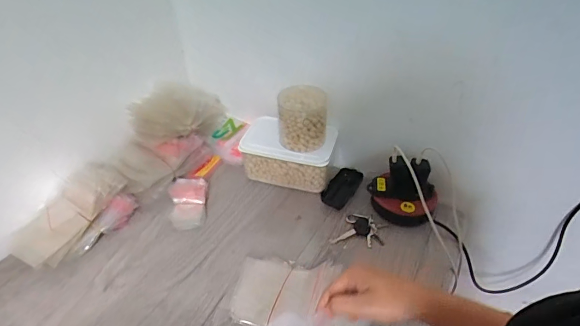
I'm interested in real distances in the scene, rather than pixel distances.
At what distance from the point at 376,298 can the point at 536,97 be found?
363 millimetres

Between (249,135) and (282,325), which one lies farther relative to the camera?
(249,135)

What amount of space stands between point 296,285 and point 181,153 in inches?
15.60

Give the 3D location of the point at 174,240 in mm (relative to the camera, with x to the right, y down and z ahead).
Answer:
(-212, 143, 671)

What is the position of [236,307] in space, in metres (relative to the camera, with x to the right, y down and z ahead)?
(-0.078, 0.211, 0.530)

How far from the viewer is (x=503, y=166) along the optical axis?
619 millimetres

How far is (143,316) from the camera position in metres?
0.566

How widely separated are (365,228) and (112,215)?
0.472 meters

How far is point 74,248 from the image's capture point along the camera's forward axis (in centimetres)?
64.3

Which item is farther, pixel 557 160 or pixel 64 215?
pixel 64 215

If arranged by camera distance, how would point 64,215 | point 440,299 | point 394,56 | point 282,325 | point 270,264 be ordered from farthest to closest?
1. point 64,215
2. point 270,264
3. point 394,56
4. point 282,325
5. point 440,299

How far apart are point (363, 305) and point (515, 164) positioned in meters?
0.417

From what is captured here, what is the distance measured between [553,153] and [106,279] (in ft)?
2.461

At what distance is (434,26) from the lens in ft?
1.300

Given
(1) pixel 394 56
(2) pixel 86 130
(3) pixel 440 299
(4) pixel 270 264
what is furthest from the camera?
(2) pixel 86 130

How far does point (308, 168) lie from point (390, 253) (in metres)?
0.218

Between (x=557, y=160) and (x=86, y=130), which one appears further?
(x=86, y=130)

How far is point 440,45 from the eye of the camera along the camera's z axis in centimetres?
43.9

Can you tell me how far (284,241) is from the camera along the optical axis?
2.156 feet

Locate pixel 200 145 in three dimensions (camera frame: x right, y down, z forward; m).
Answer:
(-0.200, -0.040, 0.818)

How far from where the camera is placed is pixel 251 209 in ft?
2.389

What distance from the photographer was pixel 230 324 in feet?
1.747

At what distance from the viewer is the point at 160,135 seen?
0.769m
